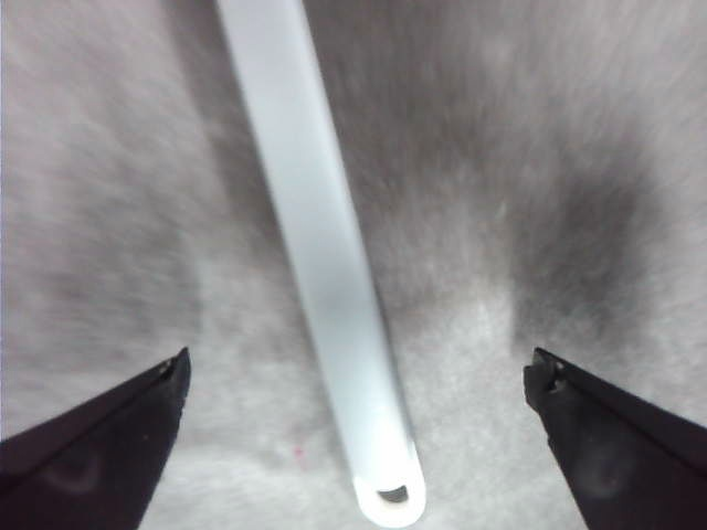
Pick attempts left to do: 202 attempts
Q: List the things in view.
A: a long pale grey handle, a mottled grey surface, two dark gripper fingers
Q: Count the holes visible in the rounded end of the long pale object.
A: one
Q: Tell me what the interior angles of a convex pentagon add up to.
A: The interior angles of a convex pentagon add up to 540 degrees.
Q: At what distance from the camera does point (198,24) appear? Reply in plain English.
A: 144mm or so.
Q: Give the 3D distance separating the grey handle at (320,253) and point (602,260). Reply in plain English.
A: I'd say 83mm.
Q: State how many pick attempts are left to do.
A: There are 202 pick attempts left to do.
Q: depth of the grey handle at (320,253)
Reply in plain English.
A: Estimated at 134mm.
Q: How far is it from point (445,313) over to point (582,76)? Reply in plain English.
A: They're about 80mm apart.
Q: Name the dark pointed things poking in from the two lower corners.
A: gripper fingers
